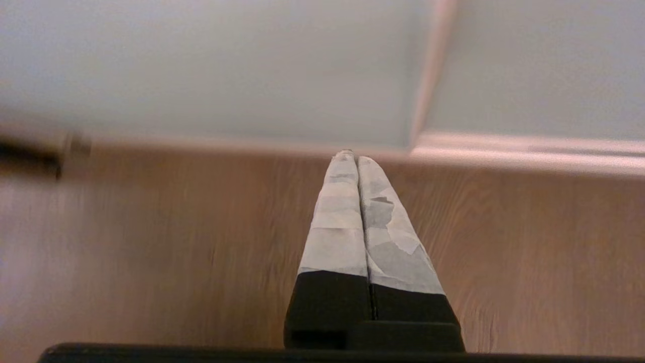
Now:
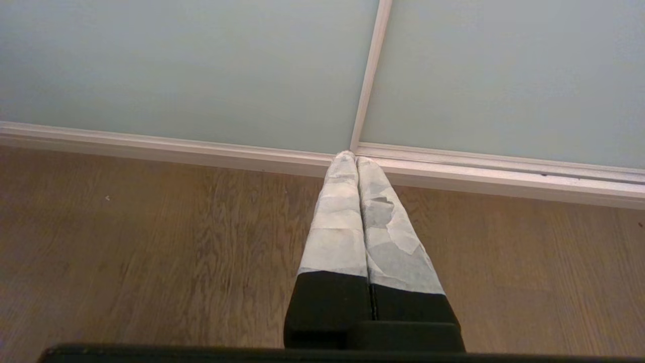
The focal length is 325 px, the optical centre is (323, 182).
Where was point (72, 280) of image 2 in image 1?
[173, 264]
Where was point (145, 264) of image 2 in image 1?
[226, 252]
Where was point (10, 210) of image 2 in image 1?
[117, 204]
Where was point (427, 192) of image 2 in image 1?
[505, 176]
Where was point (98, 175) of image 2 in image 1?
[174, 168]
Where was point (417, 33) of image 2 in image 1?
[492, 69]
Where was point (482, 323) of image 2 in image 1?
[553, 322]
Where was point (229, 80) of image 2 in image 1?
[269, 107]
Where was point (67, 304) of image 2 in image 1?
[174, 283]
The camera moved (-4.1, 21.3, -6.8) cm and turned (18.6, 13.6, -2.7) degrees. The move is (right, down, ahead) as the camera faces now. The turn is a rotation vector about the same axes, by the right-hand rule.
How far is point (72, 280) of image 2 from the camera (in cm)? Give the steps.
Match in image 1: (173, 264)
Lens distortion: small
With the camera's turn undone = (173, 264) rotated by (-18.6, -13.6, 2.7) degrees = (19, 407)
Parallax in y = 407 - 280 = 127 px
Pixels from centre = 407 - 182 = 225 px
Depth = (focal length * move down - pixels from centre * move ahead) / parallax = (325 * 21.3 - 225 * (-6.8)) / 127 = (6922.5 - (-1530)) / 127 = 8452.5 / 127 = 66.6 cm
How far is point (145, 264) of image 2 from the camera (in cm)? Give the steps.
Match in image 1: (226, 252)
Lens distortion: small
With the camera's turn undone = (226, 252) rotated by (-18.6, -13.6, 2.7) degrees = (103, 385)
Parallax in y = 385 - 264 = 121 px
Pixels from centre = 385 - 182 = 203 px
Depth = (focal length * move down - pixels from centre * move ahead) / parallax = (325 * 21.3 - 203 * (-6.8)) / 121 = (6922.5 - (-1380.4)) / 121 = 8302.9 / 121 = 68.6 cm
